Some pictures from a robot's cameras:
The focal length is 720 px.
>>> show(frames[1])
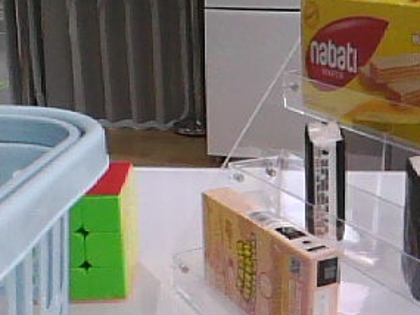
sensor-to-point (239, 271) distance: 0.537 meters
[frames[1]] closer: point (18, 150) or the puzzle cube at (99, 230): point (18, 150)
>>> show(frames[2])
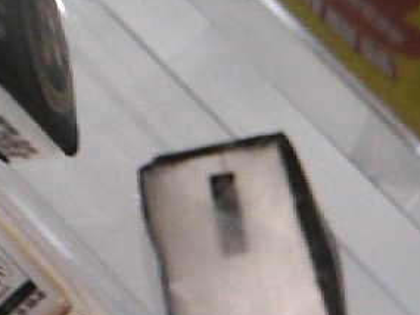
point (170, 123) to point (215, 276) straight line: 0.216 meters
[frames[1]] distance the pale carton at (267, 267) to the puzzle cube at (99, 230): 0.143 meters
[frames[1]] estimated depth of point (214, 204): 0.562 meters
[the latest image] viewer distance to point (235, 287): 0.086 meters
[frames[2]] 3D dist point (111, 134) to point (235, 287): 0.217 meters
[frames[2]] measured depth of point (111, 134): 0.298 meters
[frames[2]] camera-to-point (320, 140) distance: 0.297 meters
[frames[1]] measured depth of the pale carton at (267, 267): 0.497 meters
